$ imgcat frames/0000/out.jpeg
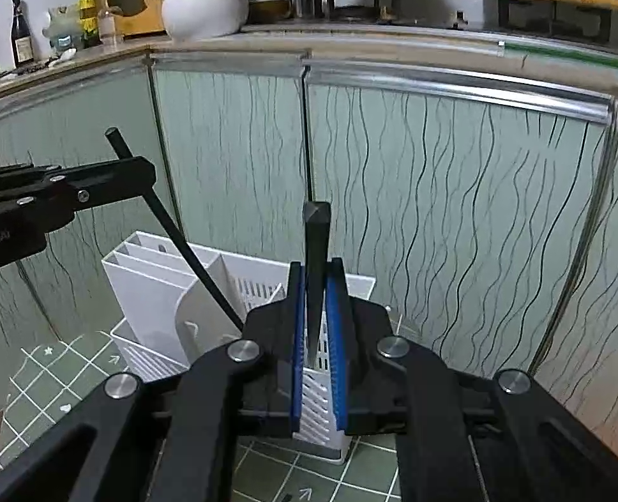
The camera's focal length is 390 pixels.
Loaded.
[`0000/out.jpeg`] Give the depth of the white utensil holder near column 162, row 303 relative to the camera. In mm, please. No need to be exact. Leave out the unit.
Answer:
320
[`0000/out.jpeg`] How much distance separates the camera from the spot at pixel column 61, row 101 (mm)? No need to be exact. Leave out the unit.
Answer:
648
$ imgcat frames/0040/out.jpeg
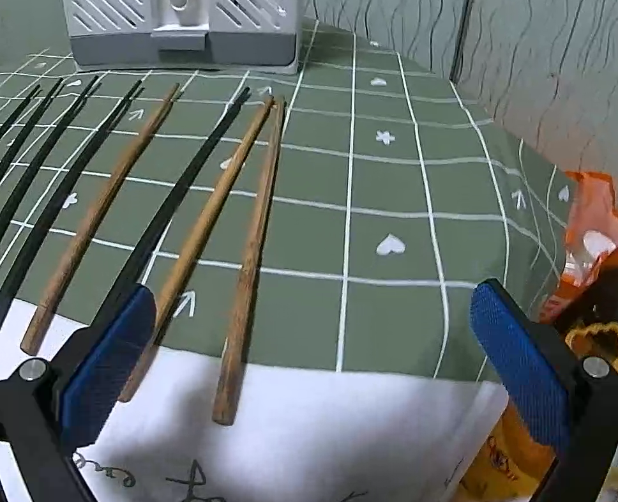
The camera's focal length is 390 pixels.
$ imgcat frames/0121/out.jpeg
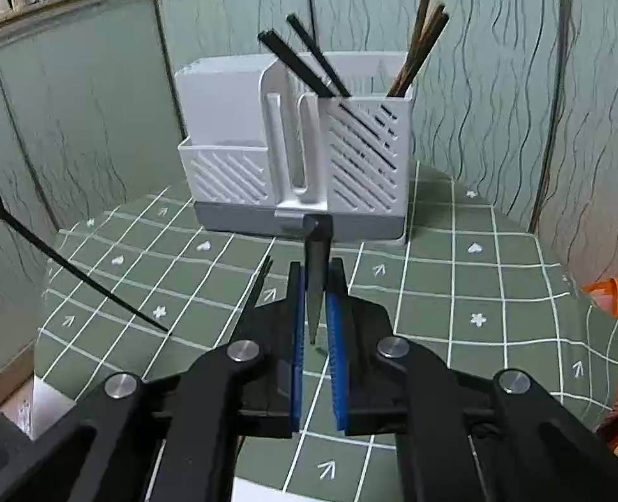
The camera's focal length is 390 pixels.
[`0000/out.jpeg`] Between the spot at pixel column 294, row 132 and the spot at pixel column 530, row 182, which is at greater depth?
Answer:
spot at pixel column 294, row 132
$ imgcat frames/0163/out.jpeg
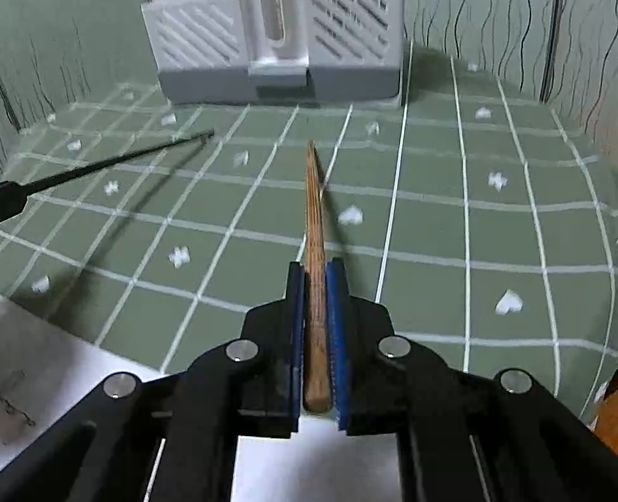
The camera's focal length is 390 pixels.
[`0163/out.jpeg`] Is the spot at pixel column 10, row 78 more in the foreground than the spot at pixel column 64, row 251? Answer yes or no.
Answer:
no
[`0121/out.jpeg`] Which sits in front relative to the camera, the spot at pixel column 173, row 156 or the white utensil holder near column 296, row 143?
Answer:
white utensil holder near column 296, row 143
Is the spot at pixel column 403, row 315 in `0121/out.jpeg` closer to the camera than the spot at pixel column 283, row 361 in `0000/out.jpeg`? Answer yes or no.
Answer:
no
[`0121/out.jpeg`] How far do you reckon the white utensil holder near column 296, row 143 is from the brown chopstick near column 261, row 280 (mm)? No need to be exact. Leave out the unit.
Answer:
138
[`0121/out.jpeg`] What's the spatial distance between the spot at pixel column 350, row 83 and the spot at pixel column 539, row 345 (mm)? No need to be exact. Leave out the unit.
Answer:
312
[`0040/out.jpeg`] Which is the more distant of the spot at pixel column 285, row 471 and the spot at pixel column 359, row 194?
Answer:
spot at pixel column 359, row 194
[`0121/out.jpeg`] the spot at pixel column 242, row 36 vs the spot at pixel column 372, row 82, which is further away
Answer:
spot at pixel column 242, row 36
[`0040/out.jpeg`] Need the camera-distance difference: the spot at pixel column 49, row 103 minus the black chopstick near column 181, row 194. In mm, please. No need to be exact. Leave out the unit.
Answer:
62
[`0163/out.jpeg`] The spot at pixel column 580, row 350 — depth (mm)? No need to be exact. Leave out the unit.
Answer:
164
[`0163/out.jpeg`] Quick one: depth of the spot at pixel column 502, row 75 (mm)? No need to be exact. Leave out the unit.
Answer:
547
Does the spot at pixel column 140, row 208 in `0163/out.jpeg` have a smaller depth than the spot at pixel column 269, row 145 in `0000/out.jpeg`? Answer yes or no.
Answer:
yes
